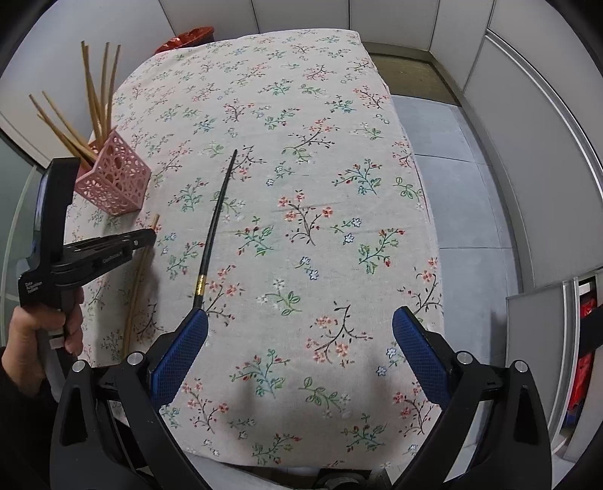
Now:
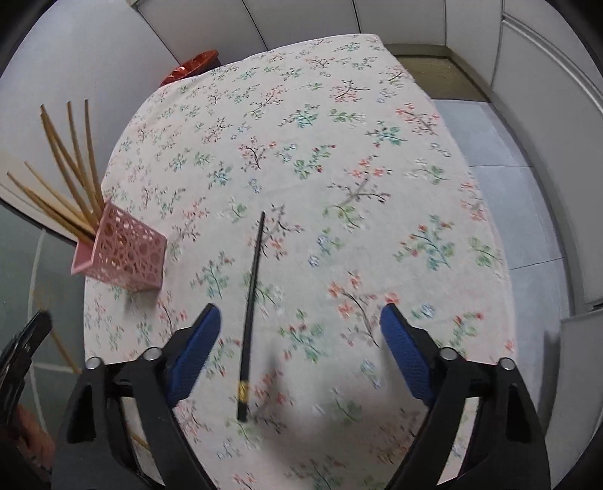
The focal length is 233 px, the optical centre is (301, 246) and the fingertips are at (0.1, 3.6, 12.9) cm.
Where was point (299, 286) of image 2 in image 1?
[256, 199]
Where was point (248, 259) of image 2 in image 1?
[219, 182]
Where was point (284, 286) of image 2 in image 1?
[245, 199]
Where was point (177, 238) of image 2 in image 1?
[161, 170]
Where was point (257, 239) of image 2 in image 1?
[228, 168]
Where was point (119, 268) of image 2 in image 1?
[111, 184]
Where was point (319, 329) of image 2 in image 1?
[268, 230]
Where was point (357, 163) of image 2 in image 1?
[314, 121]
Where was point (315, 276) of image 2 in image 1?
[270, 192]
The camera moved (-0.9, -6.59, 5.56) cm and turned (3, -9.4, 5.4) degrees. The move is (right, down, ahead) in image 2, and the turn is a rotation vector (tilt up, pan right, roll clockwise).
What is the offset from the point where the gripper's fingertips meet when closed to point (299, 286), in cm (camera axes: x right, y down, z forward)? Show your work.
In image 1: (256, 199)
Lens distortion: small
Without the rotation = (256, 199) rotated by (-3, 9.4, -5.4) degrees = (291, 215)
Disparity in y = 215 - 286 = -71 px
Pixels from centre = 215 - 246 = -31 px
Depth = (focal length * move down - pixels from centre * move ahead) / disparity = (233 * (-6.59) - (-31) * 5.56) / (-71) = (-1535.47 - (-172.36)) / (-71) = -1363.11 / (-71) = 19.2 cm
Right of the camera = (x - centre x) * depth / focal length = (299 - 301) * 19.2 / 233 = -0.2 cm
Down from the camera = (y - centre y) * depth / focal length = (286 - 246) * 19.2 / 233 = 3.3 cm
From the fingertips = (right, down, depth) - fingertips = (-0.2, 3.3, 19.2) - (0.1, 3.6, 12.9) = (-0.3, -0.3, 6.3) cm
Between the fingers? no
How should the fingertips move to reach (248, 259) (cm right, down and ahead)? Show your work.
In image 1: (219, 182)
Lens distortion: too large to triangulate
Depth by eye: about 21.1 cm
Right of the camera: about -4.9 cm
Down from the camera: about 1.3 cm
From the fingertips = (right, down, depth) - fingertips = (-4.9, 1.3, 21.1) - (0.1, 3.6, 12.9) = (-5.0, -2.3, 8.2) cm
Between the fingers? no
